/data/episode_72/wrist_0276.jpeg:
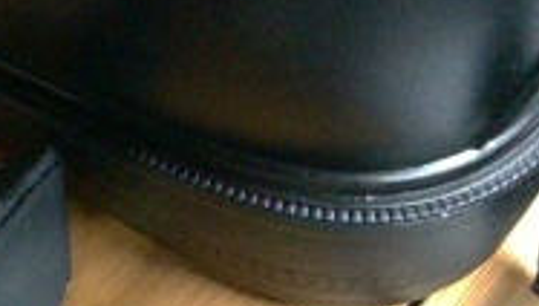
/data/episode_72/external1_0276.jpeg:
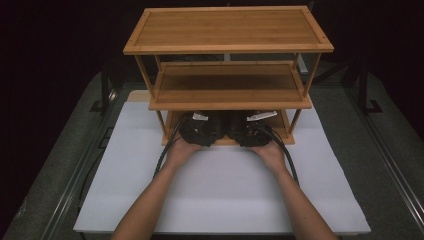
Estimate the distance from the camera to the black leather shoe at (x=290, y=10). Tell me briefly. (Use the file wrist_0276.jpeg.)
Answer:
Roughly 66mm from the viewpoint.
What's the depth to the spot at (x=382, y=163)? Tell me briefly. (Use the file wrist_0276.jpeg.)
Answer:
Approximately 72mm.
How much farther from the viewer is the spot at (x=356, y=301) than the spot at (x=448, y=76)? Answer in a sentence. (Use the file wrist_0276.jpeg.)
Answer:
It's 33mm farther away.
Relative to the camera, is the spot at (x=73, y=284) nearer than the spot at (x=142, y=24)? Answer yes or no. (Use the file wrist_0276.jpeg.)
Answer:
no
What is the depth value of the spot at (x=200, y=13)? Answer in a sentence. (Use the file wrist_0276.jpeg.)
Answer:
The spot at (x=200, y=13) sits about 70mm away.
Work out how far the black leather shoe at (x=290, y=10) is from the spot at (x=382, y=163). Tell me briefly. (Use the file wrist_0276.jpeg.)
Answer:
About 20mm.
